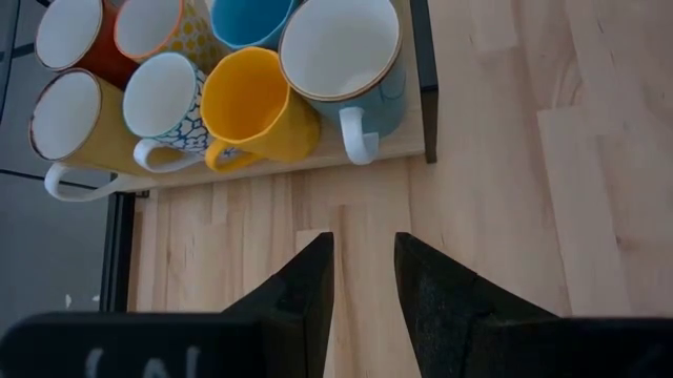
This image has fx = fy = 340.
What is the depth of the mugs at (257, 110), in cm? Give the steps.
Real size ≈ 9.7 cm
Edge pixels: (248, 48), (265, 157)
Size in pixels = √((265 − 248)² + (157 − 48)²) = 110 px
Depth = focal length × real size ÷ size in pixels = 340 × 9.7 ÷ 110 = 30.0 cm
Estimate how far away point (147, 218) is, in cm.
47.8
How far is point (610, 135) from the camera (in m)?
0.330
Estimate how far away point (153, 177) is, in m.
0.423
